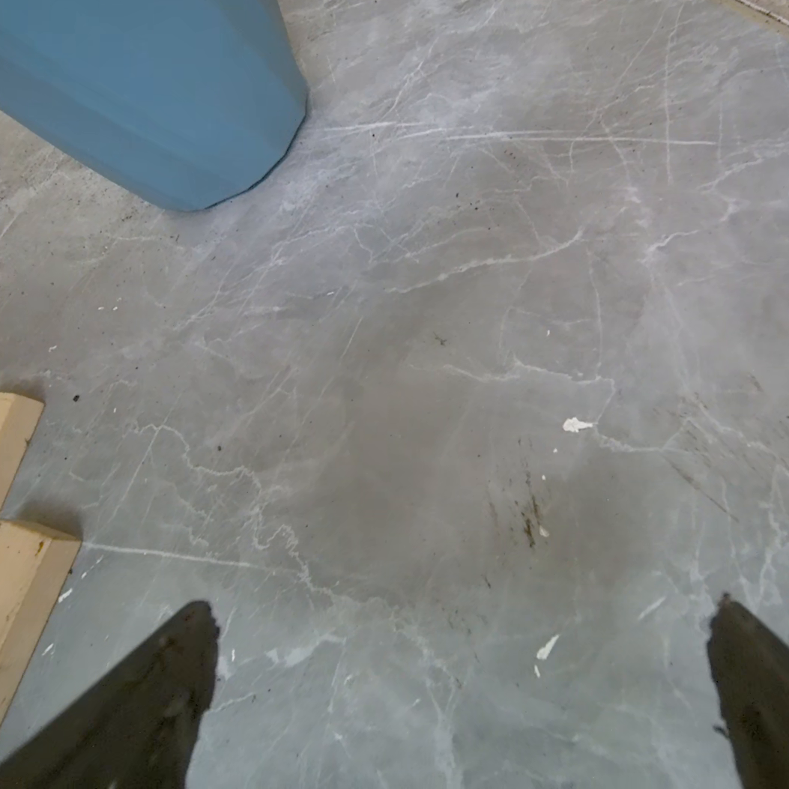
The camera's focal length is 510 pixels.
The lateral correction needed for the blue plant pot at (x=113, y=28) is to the left.
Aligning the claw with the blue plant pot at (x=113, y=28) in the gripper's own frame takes 0.117 m left and 0.100 m up.
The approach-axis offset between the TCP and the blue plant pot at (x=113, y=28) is 0.136 m.
